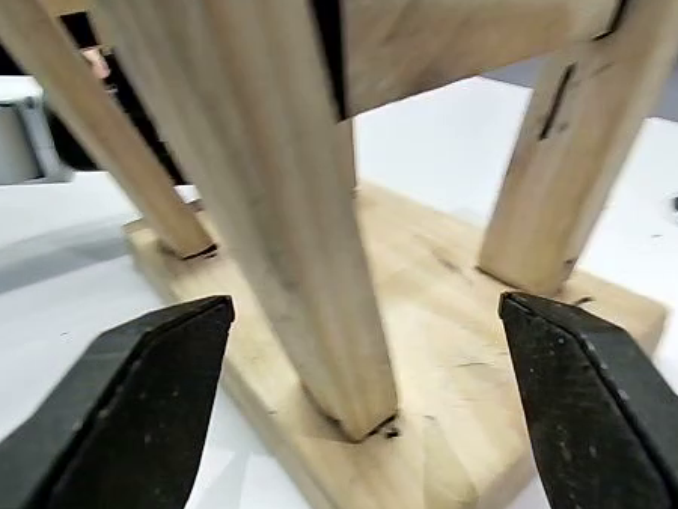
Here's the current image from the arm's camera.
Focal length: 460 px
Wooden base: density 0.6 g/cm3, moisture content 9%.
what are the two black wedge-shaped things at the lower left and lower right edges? Gripper fingers
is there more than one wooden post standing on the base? Yes, several posts stand on it.
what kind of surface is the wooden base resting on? A smooth white surface
Find the real distance, not the image one, between the crossbar located at (473, 3) and the spot at (332, 190). (Unit: centimeters) 4.7
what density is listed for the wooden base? 0.6 g/cm3
